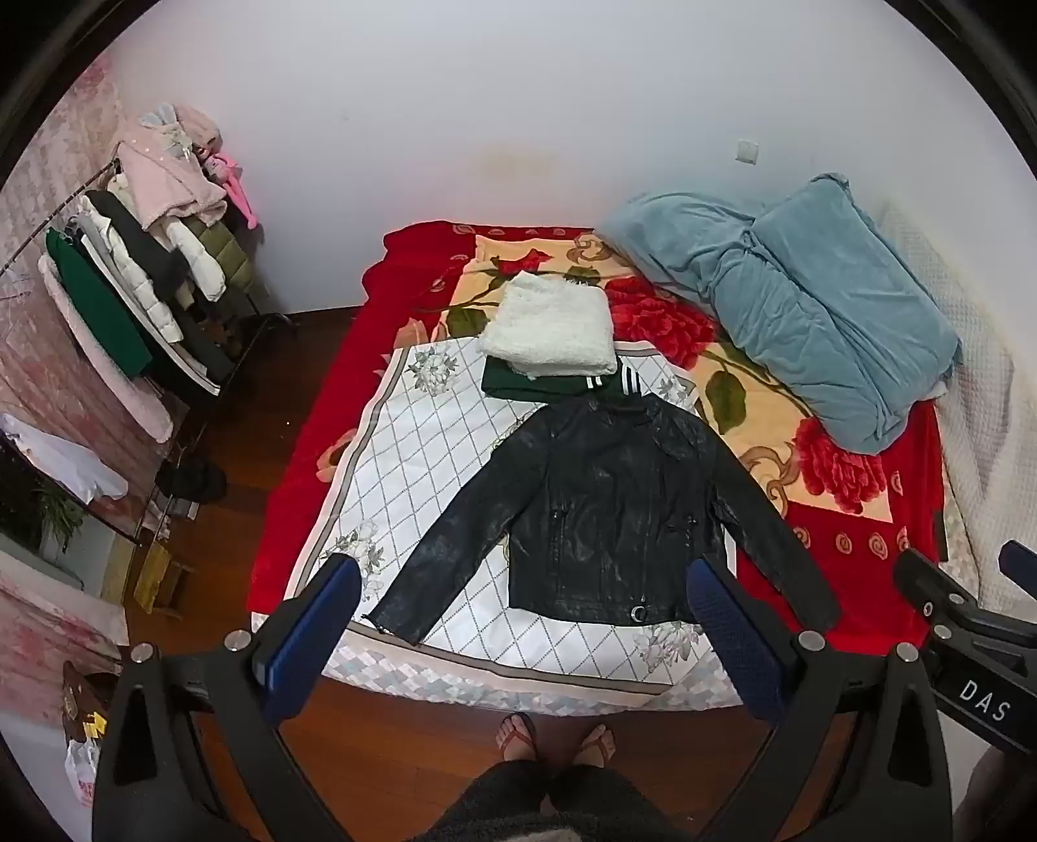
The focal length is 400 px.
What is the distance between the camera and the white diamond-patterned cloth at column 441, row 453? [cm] It's about 89.8 cm away.
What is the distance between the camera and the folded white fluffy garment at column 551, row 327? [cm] It's about 89.9 cm away.
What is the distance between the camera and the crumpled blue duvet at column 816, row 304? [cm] It's about 87.8 cm away.
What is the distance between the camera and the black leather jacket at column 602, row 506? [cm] It's about 80.8 cm away.
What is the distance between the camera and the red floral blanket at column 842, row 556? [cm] It's about 70.8 cm away.
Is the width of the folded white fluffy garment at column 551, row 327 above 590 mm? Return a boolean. false
